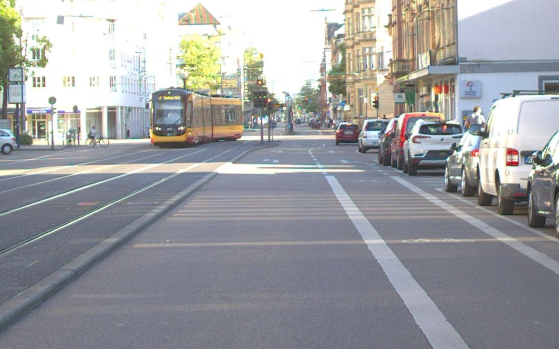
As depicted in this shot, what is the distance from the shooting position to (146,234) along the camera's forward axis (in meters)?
21.1

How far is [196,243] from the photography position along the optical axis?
66.7ft

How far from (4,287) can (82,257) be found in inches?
111

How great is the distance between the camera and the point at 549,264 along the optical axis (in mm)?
17175

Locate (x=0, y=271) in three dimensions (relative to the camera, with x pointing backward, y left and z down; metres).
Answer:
(-16.62, 2.86, 0.99)

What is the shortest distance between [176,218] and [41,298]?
11459 millimetres

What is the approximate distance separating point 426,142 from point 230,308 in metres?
31.3

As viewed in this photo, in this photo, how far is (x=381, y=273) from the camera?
16.4 m

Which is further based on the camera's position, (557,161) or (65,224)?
(65,224)

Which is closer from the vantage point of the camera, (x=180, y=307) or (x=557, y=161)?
(x=180, y=307)

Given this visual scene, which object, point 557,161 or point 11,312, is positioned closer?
point 11,312

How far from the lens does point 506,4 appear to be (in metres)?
75.0

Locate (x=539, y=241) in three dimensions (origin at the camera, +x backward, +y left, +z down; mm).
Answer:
(-20172, -3253, 833)

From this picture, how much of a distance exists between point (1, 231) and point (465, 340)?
39.7 ft

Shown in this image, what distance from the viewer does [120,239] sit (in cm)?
2000

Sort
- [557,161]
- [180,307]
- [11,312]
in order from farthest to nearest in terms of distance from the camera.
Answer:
1. [557,161]
2. [180,307]
3. [11,312]

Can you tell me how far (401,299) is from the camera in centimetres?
1409

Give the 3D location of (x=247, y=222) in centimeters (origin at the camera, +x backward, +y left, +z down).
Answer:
(-2438, 48, 71)

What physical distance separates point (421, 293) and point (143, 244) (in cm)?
629

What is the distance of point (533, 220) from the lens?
79.6 feet

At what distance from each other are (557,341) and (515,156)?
14.7 meters

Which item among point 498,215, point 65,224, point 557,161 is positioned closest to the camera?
point 557,161

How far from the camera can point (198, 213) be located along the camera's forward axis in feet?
87.1
